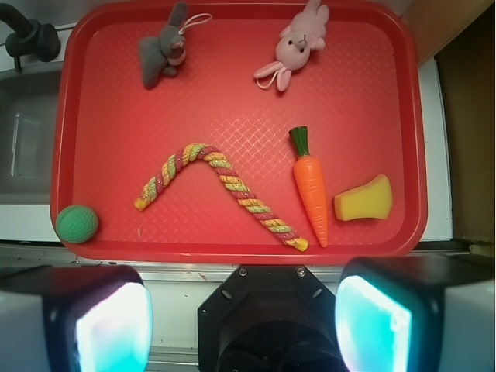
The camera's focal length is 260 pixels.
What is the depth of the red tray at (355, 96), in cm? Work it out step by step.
Actual span ≈ 42.7 cm
Edges: (56, 132), (421, 132)
Span in the image = 421 - 56 = 365 px
Depth = focal length * actual span / span in the image = 260 * 42.7 / 365 = 30.4 cm
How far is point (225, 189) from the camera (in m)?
0.293
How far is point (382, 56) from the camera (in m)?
0.304
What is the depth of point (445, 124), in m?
0.301
